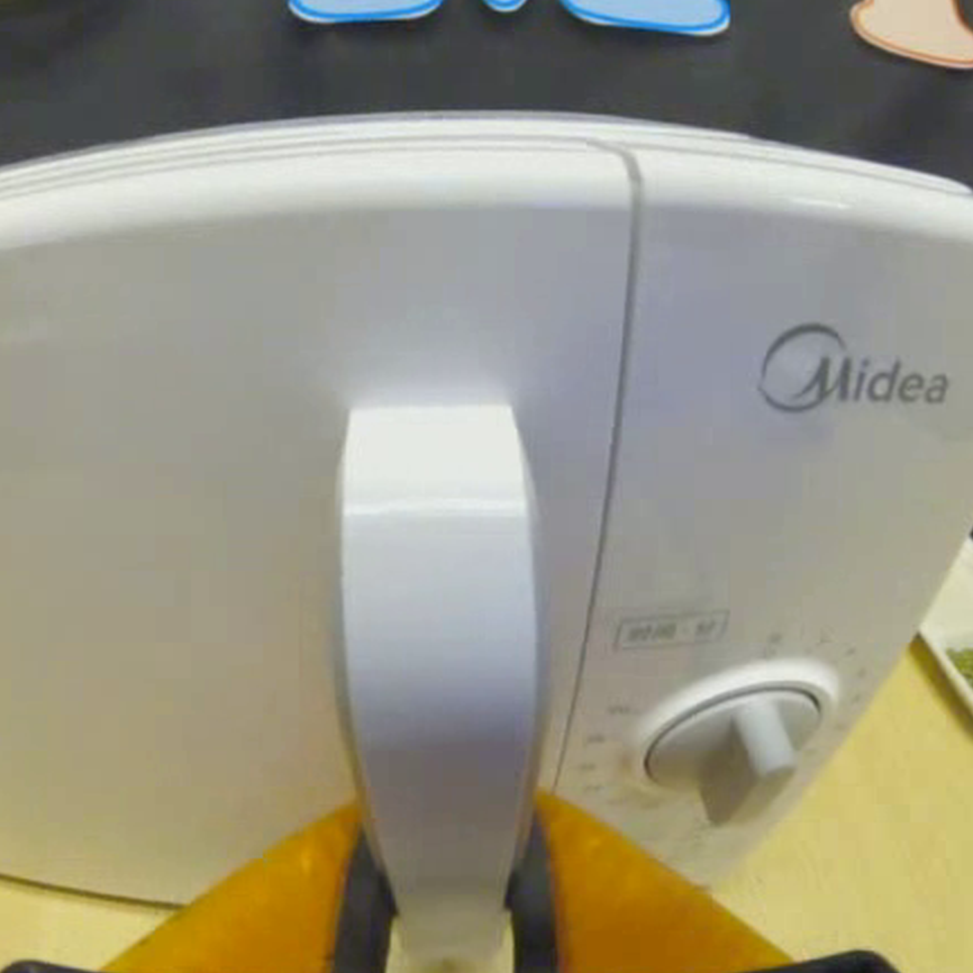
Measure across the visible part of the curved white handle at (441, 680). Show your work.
Actual size ~ 2.1 cm
Endpoints: (342, 680), (538, 680)
Size in pixels = 538 - 342 = 196 px
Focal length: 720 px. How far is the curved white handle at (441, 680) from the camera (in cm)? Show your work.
Depth = focal length * actual size / size in pixels = 720 * 2.1 / 196 = 7.7 cm
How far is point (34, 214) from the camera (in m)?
0.07
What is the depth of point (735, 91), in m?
0.51
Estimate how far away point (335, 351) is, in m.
0.08
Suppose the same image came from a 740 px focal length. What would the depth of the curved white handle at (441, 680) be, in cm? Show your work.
Depth = focal length * actual size / size in pixels = 740 * 2.1 / 196 = 7.9 cm
